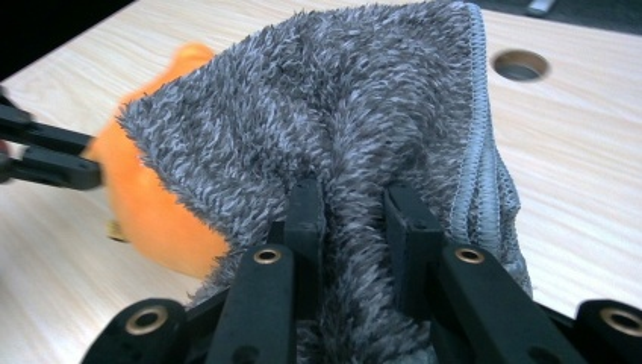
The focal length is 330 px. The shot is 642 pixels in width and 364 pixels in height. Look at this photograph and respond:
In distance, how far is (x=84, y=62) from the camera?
1.420 feet

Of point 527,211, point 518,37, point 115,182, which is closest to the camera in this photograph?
point 115,182

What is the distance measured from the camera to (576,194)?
0.754ft

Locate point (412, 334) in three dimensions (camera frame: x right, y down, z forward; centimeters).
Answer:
(2.0, 3.4, 7.2)

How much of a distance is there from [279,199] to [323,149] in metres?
0.019

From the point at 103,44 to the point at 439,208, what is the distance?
534 millimetres

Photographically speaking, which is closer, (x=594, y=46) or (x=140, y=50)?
(x=594, y=46)

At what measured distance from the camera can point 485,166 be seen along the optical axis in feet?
0.294

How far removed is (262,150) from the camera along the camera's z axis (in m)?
0.097

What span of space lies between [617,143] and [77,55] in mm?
611

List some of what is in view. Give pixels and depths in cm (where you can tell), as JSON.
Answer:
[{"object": "orange toy", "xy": [152, 205]}, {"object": "grey cloth", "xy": [341, 129], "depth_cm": 9.5}]

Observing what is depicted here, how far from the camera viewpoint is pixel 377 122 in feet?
0.301

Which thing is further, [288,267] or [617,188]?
[617,188]

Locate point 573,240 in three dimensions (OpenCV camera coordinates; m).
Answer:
(0.164, 0.038, 0.212)

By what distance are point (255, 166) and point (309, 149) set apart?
0.017 meters

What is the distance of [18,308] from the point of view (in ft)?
0.783

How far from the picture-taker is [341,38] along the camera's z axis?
0.359 feet

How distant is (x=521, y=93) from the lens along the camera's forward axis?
293 mm
